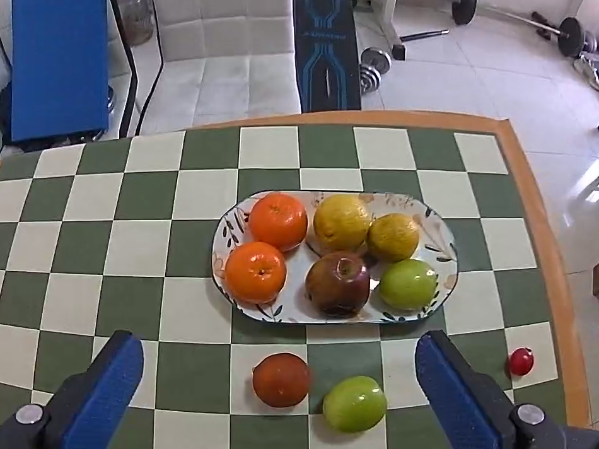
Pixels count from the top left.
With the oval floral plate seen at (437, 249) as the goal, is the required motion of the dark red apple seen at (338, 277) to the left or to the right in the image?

right

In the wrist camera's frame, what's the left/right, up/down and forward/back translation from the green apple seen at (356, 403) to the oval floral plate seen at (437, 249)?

right 119 millimeters, up 135 millimeters and forward 111 millimeters

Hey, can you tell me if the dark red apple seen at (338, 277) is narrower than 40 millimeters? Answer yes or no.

no

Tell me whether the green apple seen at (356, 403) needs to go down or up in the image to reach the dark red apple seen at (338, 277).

up

